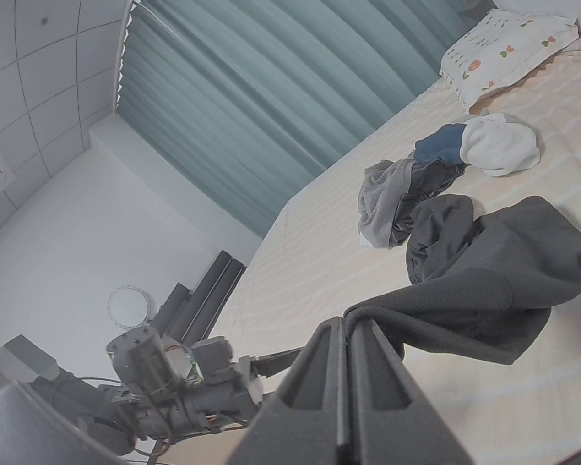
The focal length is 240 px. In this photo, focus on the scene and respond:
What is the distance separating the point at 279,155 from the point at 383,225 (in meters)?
1.788

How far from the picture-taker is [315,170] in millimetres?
2102

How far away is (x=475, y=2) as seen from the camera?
59.1cm

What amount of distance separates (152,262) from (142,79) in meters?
2.110

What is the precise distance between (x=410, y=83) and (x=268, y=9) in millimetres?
1112

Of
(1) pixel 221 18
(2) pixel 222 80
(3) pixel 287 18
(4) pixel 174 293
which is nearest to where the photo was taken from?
(3) pixel 287 18

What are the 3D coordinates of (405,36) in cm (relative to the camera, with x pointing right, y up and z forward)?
(65.8, 118.4, 102.0)

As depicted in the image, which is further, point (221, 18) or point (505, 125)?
point (221, 18)

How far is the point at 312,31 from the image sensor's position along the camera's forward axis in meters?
1.225

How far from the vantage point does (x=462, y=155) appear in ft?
1.238

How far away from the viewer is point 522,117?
1.082 feet

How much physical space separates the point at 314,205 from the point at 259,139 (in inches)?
44.25

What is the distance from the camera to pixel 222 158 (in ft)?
8.184

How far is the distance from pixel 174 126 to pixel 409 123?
2.513m

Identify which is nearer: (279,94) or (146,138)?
(279,94)

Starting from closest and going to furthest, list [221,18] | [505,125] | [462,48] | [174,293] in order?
[505,125] → [462,48] → [221,18] → [174,293]

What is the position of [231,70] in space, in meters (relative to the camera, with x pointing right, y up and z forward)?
(-0.539, 1.288, 1.678)

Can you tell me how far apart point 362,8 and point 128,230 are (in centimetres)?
334.3

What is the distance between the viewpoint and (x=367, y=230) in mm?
552

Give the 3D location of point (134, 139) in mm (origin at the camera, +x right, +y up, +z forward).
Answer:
(-2124, 1139, 2795)

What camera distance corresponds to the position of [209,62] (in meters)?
1.697

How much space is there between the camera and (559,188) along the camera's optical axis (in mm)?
214
